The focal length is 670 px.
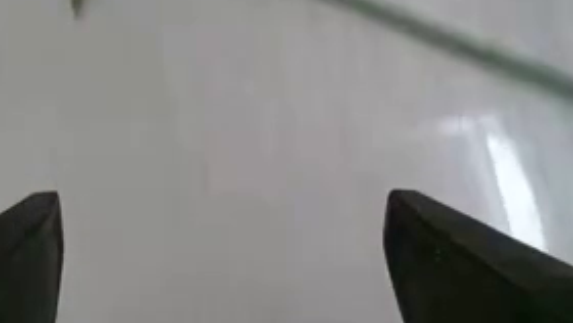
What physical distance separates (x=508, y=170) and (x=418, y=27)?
5.8cm

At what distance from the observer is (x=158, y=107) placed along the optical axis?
24.9 centimetres

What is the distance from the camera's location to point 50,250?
0.090 metres

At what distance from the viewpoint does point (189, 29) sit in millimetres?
254

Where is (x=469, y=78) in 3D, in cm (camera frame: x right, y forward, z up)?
(6.2, 24.4, 3.0)

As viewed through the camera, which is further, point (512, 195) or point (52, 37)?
point (52, 37)

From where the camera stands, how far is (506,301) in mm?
82

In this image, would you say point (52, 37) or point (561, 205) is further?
point (52, 37)

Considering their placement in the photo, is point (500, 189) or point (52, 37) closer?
point (500, 189)

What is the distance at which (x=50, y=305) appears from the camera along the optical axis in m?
0.092

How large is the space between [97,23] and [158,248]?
0.310ft

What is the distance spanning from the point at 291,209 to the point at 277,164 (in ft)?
0.055

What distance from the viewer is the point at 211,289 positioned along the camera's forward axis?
235 mm

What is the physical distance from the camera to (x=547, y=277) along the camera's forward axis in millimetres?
82

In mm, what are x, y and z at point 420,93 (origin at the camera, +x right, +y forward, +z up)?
(46, 244, 25)

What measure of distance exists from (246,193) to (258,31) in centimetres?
6.2

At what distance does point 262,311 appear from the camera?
233mm

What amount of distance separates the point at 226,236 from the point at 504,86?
0.358 ft

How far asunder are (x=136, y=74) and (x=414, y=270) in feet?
0.577

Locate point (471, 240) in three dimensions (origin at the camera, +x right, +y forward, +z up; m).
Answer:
(0.023, 0.092, -0.010)

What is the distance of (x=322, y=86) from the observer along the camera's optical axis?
24.7 centimetres
